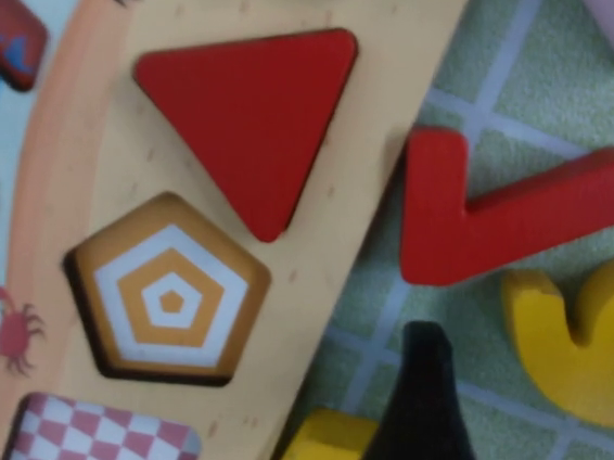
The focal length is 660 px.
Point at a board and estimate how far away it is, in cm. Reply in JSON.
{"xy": [102, 151], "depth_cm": 11.2}
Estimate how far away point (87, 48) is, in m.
0.11
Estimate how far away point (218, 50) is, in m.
0.10
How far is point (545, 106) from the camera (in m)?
0.11
